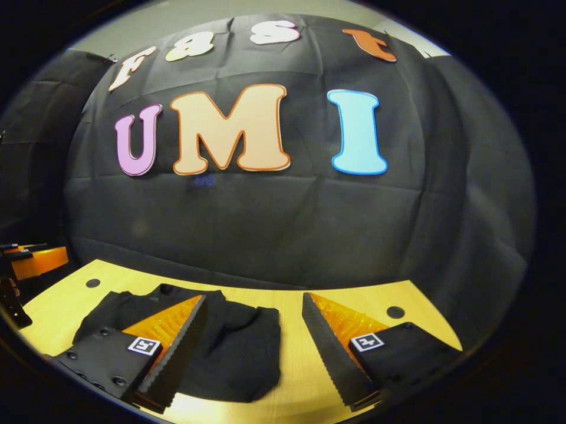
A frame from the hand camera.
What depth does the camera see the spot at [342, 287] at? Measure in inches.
It's 21.2in away.
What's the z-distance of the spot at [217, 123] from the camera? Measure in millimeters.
487mm or so.
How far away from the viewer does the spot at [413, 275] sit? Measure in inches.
Its depth is about 21.1in.
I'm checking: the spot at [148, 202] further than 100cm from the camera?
No
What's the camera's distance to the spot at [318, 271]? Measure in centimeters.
It's roughly 53.9cm from the lens.
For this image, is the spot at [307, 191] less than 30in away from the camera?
Yes
